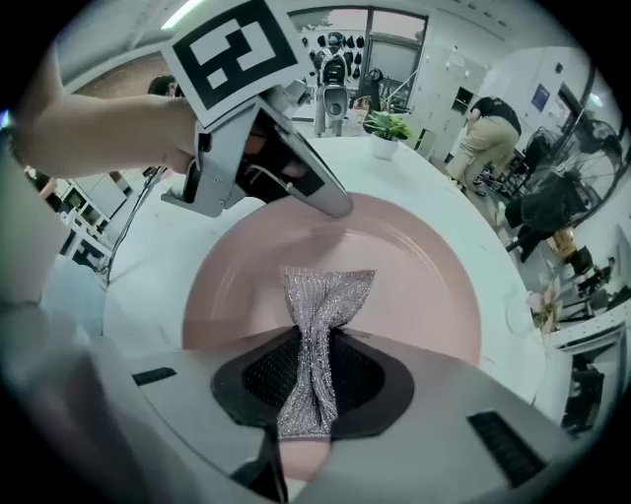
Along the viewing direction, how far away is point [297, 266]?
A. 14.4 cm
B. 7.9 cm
A

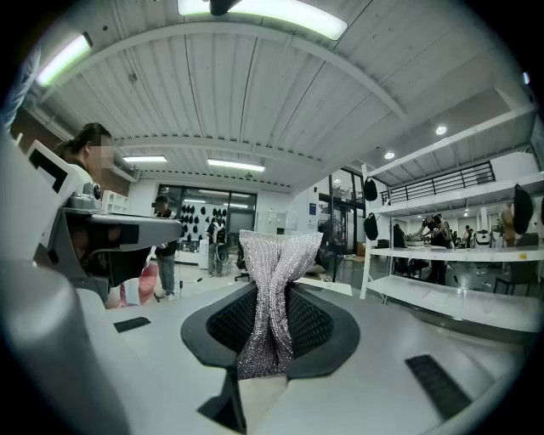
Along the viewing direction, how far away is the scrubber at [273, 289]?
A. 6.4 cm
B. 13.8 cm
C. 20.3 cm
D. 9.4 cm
D

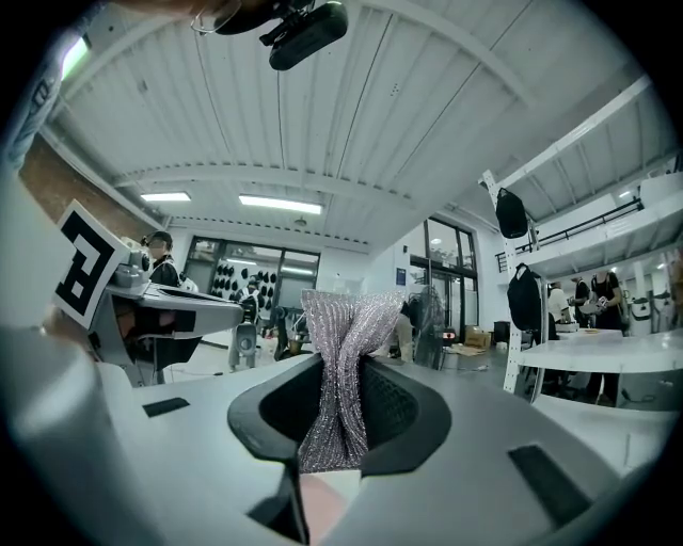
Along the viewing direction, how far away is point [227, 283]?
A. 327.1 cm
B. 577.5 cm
A

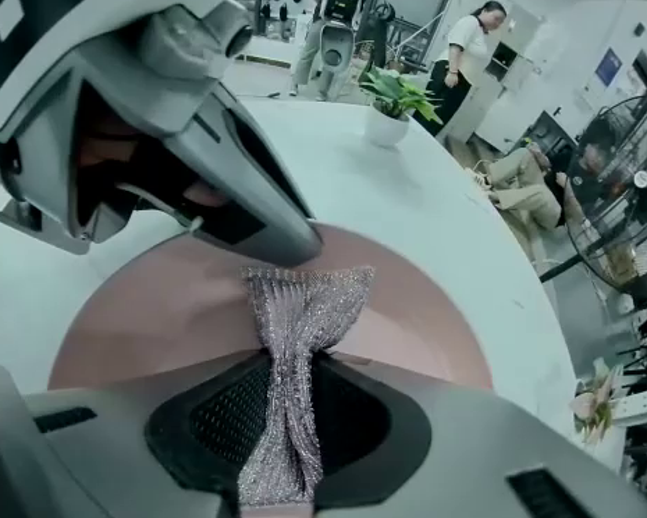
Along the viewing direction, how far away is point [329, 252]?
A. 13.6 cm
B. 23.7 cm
A

